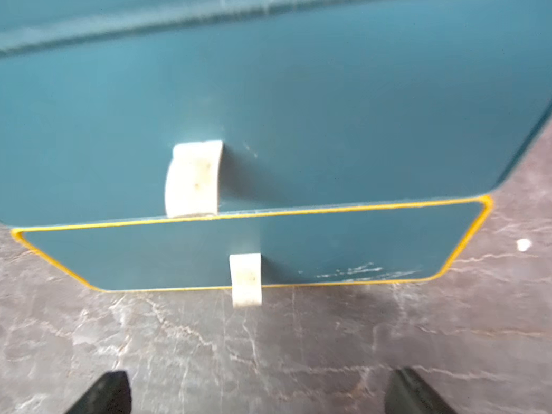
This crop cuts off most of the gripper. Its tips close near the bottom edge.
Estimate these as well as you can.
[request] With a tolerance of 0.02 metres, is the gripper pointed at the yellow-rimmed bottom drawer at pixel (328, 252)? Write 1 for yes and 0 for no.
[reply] 0
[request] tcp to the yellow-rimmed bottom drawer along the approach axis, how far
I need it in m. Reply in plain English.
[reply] The yellow-rimmed bottom drawer lies ahead of the gripper tips, along the gripper axis, by 0.064 metres.
